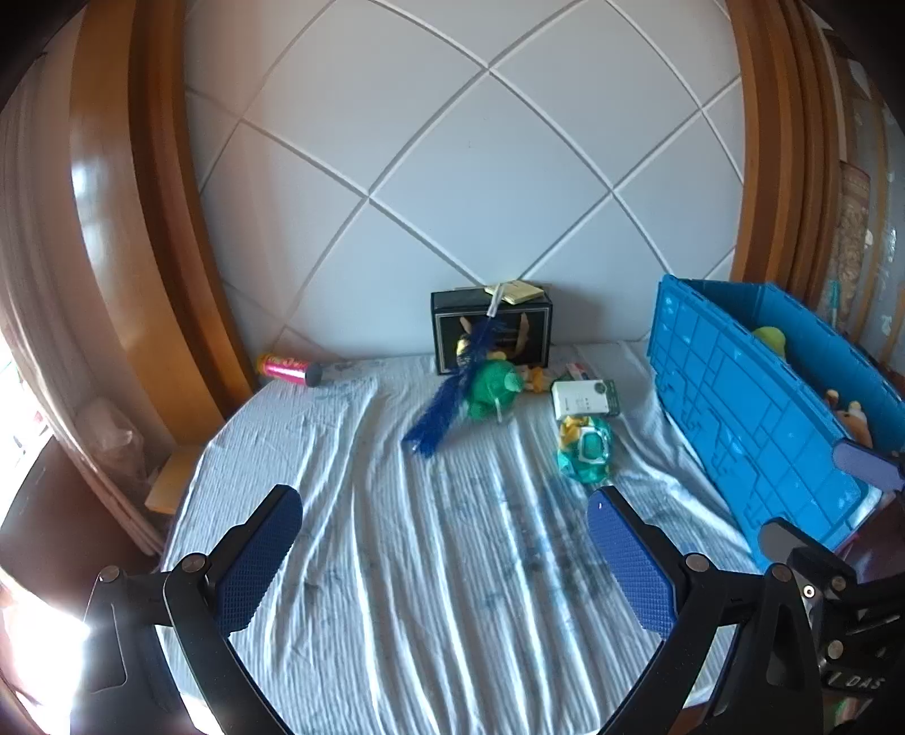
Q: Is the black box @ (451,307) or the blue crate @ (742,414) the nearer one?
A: The blue crate
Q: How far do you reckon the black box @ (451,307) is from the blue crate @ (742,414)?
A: 62.9 cm
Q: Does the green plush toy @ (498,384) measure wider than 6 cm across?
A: Yes
